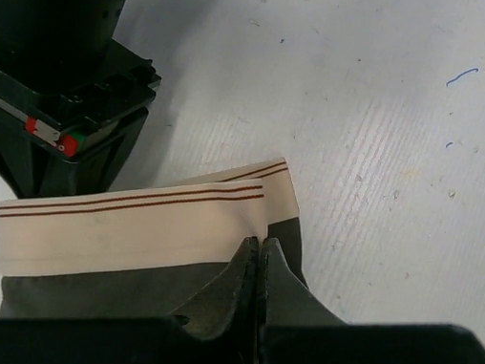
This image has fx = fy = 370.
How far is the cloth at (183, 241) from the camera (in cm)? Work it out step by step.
True size ≈ 16.1 cm
Endpoints: (1, 270), (299, 224)
Size in the image = sqrt((299 - 1)^2 + (270 - 224)^2) = 302 px
Distance = focal length * true size / size in the image = 370 * 16.1 / 302 = 19.7 cm
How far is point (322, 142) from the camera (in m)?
0.224
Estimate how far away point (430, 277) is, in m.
0.227
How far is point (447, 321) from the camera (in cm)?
22.7
